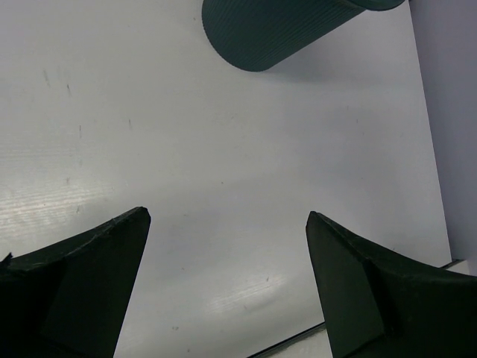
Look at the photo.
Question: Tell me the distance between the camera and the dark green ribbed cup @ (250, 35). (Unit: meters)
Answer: 0.402

